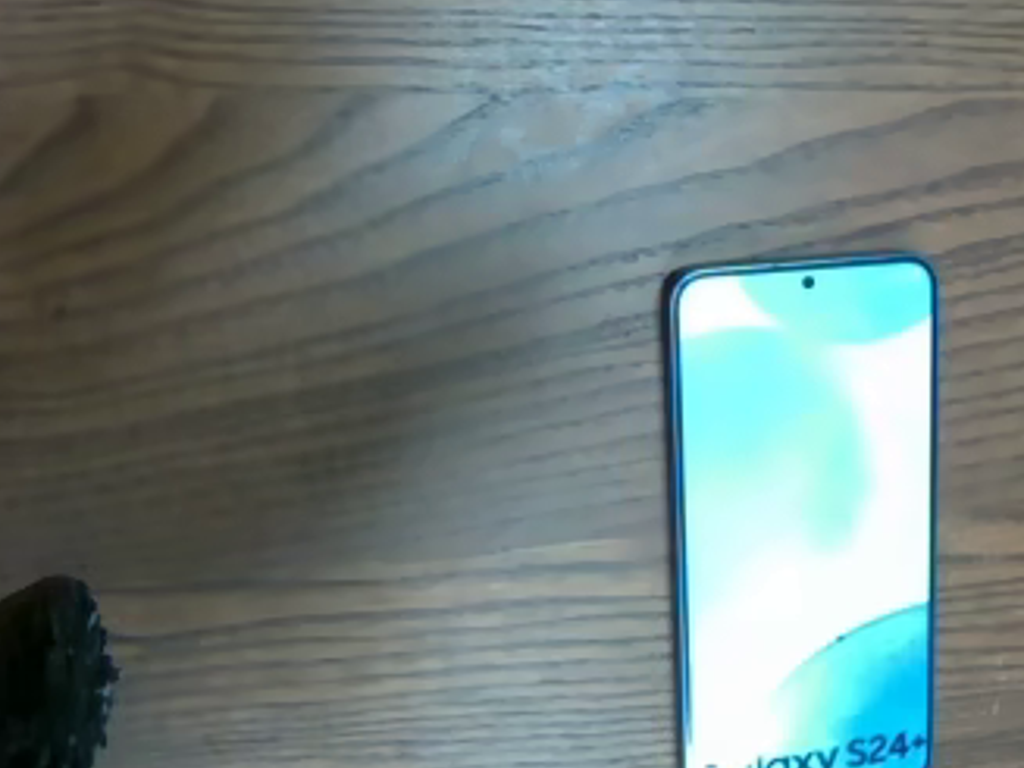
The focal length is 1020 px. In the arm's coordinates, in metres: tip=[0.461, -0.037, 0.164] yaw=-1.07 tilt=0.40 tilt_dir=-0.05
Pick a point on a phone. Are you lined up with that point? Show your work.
Phone: pixel (800, 336)
Spot straight below the gripper: (455, 334)
Error right in the image ≈ 0.089 m
Error up in the image ≈ -0.001 m
Image right, in the arm's axes = (cos(yaw), sin(yaw)) = (cos(-1.07), sin(-1.07)) = (0.480, -0.877)
Image up, in the arm's axes = (-sin(yaw), cos(yaw)) = (0.877, 0.480)
Move = error right × image right + error up × image up = 0.089 × (0.480, -0.877) + (-0.001) × (0.877, 0.480) = (0.042, -0.079) m
Goal = tip + move = (0.461, -0.037) + (0.042, -0.079) = (0.503, -0.116) m
Distance to move = √(0.042² + (-0.079)²) = 0.089 m
Lined up (within 0.02 m)? 0.089 ≥ 0.02, so no
